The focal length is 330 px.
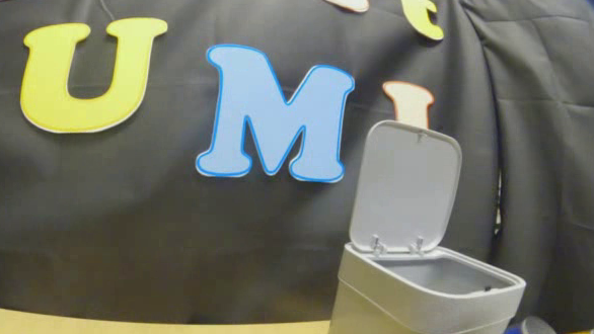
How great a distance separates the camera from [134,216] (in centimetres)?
56.6

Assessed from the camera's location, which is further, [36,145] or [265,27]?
[265,27]

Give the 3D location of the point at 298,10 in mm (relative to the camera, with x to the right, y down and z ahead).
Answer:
(34, -427, 706)

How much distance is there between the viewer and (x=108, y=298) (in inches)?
21.42

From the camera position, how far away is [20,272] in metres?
0.46

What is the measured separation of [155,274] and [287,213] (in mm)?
319

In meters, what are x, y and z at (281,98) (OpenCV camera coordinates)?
(-0.027, -0.165, 0.684)

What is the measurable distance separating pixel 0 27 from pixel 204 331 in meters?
0.92

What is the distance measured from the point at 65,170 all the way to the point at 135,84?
0.780ft

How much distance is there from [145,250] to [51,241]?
20.3 cm

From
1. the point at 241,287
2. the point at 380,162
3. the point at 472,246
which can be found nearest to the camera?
the point at 380,162

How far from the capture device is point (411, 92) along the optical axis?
0.84 meters

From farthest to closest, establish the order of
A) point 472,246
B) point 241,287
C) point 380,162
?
1. point 472,246
2. point 241,287
3. point 380,162

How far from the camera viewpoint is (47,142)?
491 millimetres

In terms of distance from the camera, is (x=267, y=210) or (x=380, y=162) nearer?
(x=380, y=162)

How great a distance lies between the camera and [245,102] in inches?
25.62

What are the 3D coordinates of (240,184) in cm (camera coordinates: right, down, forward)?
(-11.4, 4.1, 65.3)

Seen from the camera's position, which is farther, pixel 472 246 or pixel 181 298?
pixel 472 246

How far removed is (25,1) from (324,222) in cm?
90.5

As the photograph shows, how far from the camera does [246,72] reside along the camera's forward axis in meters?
0.65

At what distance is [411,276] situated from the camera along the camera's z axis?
49.5cm

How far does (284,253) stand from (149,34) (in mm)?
607

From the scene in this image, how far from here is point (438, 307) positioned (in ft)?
0.94
